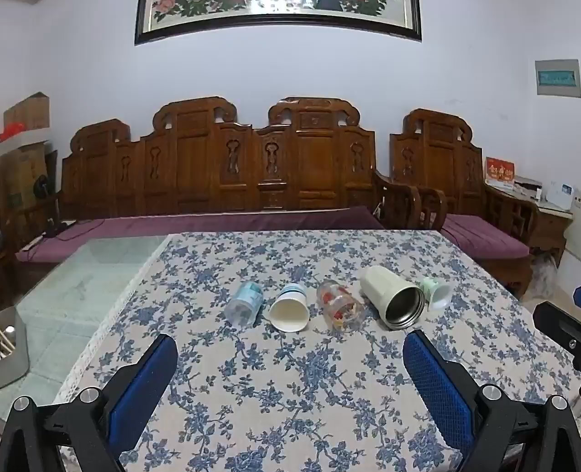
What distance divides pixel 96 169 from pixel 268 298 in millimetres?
1669

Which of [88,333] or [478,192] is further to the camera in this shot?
[478,192]

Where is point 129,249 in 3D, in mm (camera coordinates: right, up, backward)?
(-547, -36, -840)

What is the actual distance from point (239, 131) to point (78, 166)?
118.4cm

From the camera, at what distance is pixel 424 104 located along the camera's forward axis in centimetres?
149.7

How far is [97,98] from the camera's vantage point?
1.41 m

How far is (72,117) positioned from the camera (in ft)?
4.70

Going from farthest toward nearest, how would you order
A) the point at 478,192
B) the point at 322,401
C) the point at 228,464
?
the point at 478,192
the point at 322,401
the point at 228,464

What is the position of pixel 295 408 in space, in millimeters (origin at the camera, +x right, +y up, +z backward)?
(7, -234, -329)

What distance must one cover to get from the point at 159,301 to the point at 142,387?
0.55 m

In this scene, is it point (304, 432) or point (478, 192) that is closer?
point (304, 432)

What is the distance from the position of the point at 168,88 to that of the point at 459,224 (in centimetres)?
187.6

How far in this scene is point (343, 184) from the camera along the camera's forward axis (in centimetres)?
157.3

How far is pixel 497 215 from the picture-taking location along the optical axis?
1.40 metres

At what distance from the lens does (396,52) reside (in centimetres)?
139.0

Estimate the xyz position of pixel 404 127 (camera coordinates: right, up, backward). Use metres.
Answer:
(0.702, 0.682, -1.547)

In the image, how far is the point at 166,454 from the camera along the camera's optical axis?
0.802 feet

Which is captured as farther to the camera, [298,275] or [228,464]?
[298,275]

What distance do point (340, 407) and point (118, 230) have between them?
56.18 inches

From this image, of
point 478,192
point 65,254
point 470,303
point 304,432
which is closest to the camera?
point 304,432

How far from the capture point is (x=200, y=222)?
138.8 centimetres

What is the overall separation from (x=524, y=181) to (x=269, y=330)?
6.943 ft

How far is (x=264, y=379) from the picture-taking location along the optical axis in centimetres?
38.3
